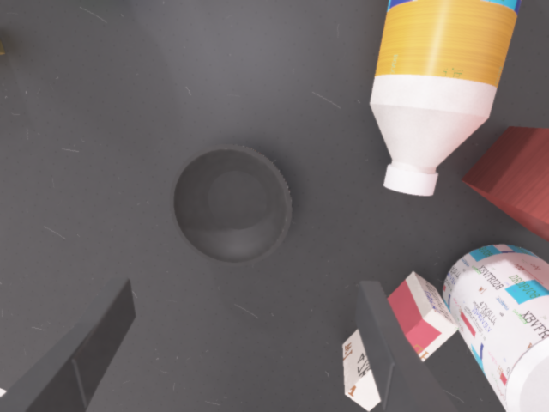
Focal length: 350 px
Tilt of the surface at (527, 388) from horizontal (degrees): 1°
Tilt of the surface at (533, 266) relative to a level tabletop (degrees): 90°
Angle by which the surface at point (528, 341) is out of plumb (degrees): 0°
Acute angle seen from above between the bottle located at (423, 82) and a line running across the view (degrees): 83°
